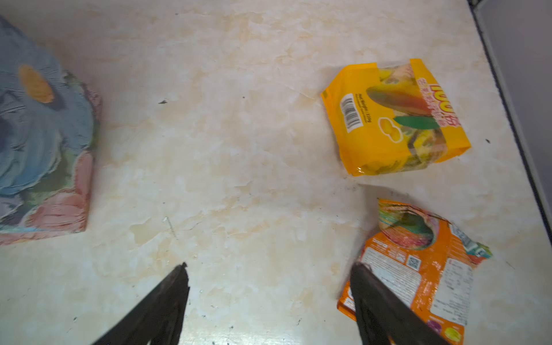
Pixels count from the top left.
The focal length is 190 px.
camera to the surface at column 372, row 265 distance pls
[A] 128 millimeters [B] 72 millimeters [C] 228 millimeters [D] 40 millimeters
[C] 228 millimeters
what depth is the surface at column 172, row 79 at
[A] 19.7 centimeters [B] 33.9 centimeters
[B] 33.9 centimeters
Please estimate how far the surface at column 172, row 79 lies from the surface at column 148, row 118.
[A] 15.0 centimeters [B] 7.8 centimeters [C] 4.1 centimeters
[B] 7.8 centimeters
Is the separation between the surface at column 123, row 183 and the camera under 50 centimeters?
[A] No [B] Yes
[B] Yes
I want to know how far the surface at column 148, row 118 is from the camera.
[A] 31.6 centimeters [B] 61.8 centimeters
[A] 31.6 centimeters
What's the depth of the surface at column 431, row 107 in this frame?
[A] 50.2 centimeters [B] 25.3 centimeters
[B] 25.3 centimeters
